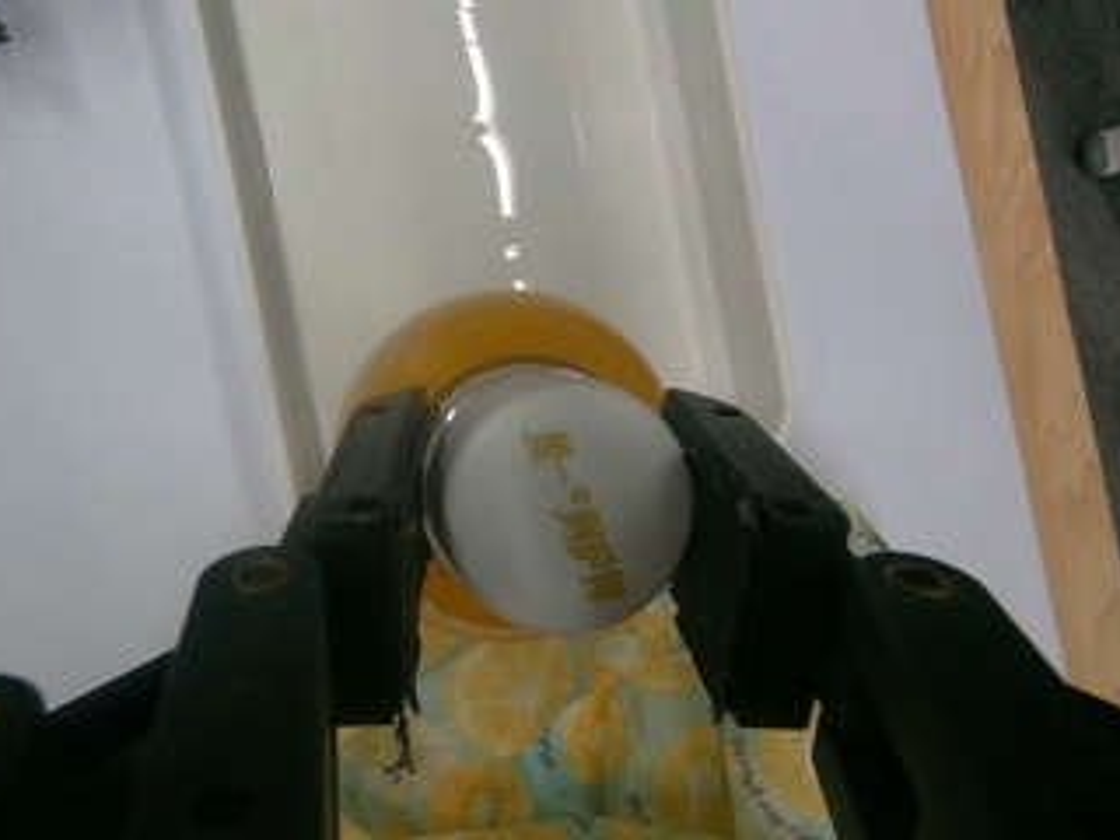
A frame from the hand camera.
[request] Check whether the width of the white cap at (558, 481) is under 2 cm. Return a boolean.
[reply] false
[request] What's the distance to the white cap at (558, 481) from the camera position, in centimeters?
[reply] I'd say 8.9 cm.
